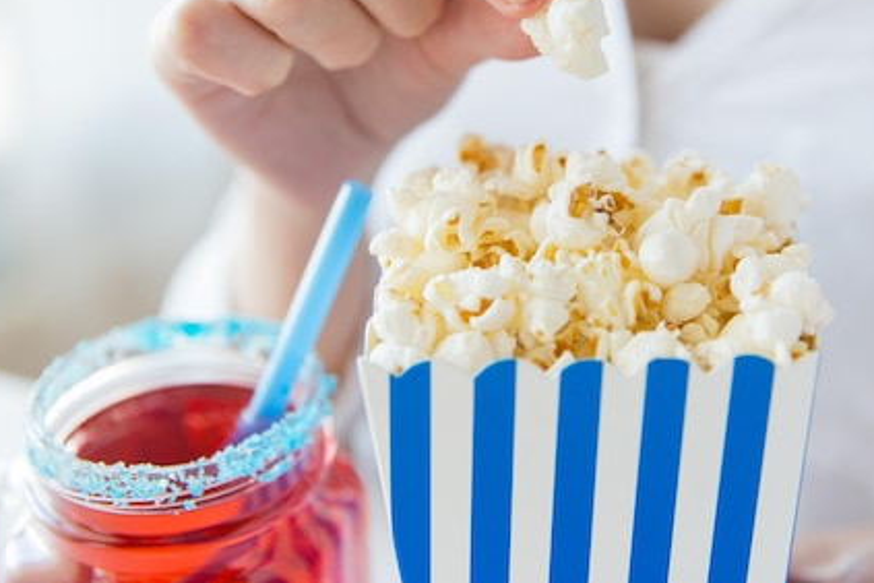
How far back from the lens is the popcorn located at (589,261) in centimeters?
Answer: About 41.0 cm
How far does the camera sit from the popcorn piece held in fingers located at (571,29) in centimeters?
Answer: About 43.9 cm
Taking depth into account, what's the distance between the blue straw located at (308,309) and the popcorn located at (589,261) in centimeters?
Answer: About 8.6 cm
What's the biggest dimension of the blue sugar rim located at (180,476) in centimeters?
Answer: About 7.0 cm
